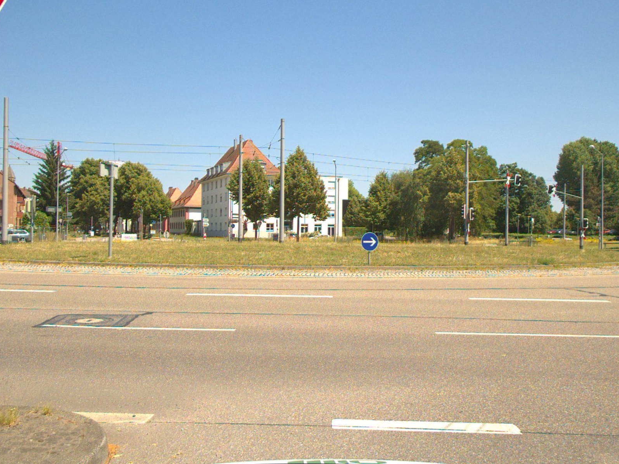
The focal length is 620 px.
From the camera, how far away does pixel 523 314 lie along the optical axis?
10.9 m

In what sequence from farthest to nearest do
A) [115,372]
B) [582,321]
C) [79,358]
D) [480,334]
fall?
[582,321], [480,334], [79,358], [115,372]

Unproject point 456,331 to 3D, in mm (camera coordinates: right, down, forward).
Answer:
(2132, 1376, 9081)

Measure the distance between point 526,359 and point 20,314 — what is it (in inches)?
308

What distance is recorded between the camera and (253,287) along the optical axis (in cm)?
1469

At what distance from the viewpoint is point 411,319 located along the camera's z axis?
1011 centimetres

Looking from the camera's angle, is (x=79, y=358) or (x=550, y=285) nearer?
(x=79, y=358)

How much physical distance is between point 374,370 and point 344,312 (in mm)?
4372

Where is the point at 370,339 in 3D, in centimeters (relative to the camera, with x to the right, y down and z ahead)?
(81, 137, 839)

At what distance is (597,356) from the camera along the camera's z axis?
7.53 m

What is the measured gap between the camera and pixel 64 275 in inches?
688

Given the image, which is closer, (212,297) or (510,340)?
(510,340)

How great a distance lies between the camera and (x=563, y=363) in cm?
713

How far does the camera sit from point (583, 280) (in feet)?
57.5

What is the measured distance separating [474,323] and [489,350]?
2.06 meters

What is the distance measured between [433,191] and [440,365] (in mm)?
73578

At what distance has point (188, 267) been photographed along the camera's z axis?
1960 cm

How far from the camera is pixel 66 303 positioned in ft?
38.2

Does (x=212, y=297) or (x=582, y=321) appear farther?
(x=212, y=297)

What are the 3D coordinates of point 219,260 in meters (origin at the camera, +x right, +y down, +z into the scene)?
(-2.95, 0.90, 20.30)

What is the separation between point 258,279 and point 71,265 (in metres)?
7.29

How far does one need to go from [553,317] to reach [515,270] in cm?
978

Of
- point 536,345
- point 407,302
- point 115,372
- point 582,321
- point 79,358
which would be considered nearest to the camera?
point 115,372
